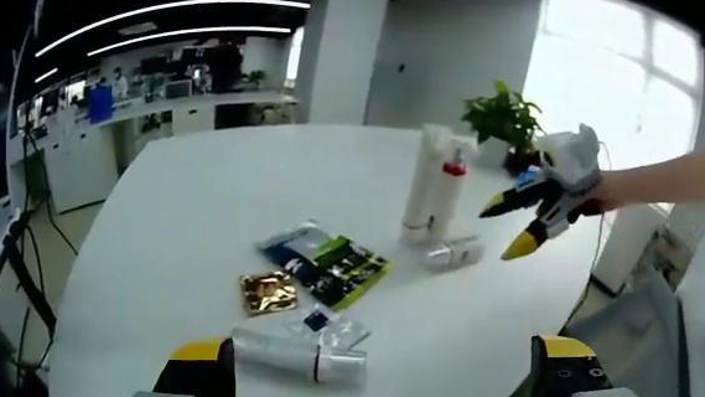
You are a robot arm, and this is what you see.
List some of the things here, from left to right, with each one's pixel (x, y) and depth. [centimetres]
gold foil packet: [270, 292], 27.4 cm
small clear plastic packet: [324, 326], 25.0 cm
green black packet: [336, 271], 32.3 cm
white bottle: [435, 139], 32.3 cm
white bottle: [449, 184], 37.9 cm
green potted plant: [504, 124], 86.5 cm

